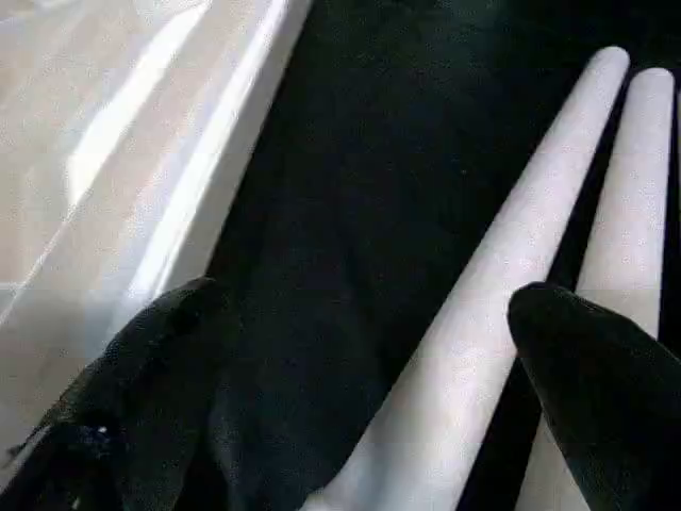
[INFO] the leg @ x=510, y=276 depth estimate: 17.0 cm
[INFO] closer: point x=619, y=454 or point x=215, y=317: Point x=619, y=454
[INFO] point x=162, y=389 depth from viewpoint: 6.6 cm
